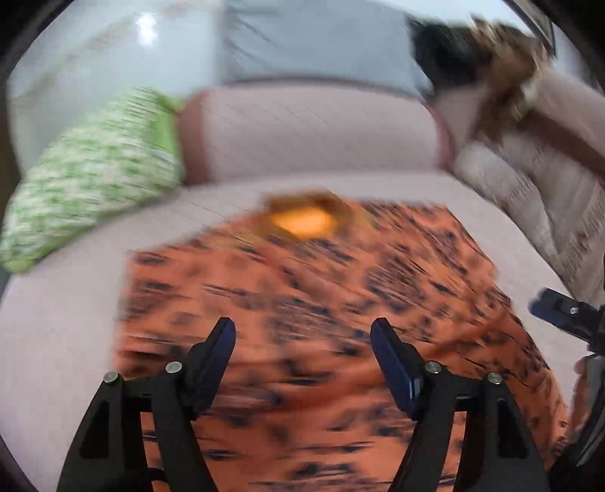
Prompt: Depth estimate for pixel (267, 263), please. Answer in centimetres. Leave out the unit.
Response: 29.2

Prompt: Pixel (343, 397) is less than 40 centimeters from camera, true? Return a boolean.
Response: true

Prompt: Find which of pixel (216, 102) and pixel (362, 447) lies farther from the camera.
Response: pixel (216, 102)

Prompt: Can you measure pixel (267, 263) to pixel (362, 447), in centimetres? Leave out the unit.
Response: 23.5

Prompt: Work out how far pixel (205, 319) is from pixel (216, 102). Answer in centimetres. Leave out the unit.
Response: 49.9

